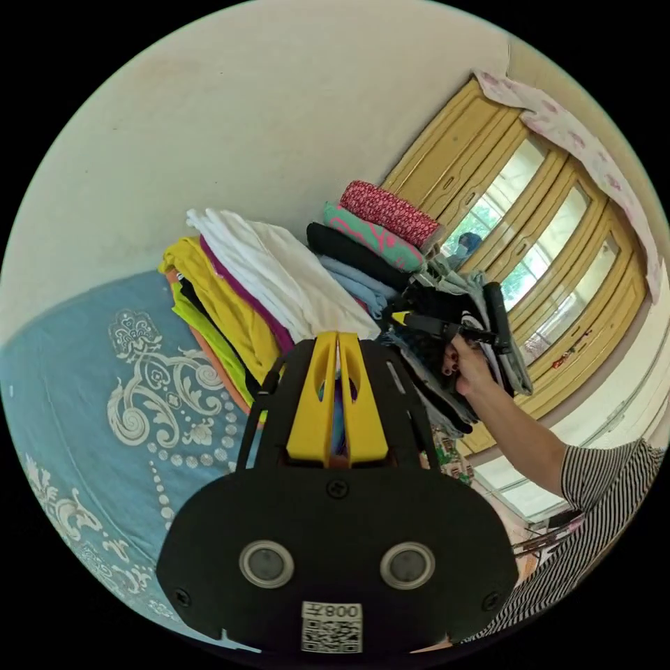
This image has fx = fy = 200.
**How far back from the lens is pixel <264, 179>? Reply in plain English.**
The camera sees pixel <264, 179> at a depth of 17.0 inches.

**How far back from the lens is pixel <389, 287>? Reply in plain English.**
The camera sees pixel <389, 287> at a depth of 26.7 inches.

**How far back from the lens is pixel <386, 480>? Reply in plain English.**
The camera sees pixel <386, 480> at a depth of 1.9 inches.

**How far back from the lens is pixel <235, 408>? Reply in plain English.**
The camera sees pixel <235, 408> at a depth of 11.8 inches.

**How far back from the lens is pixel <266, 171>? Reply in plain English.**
The camera sees pixel <266, 171> at a depth of 16.3 inches.

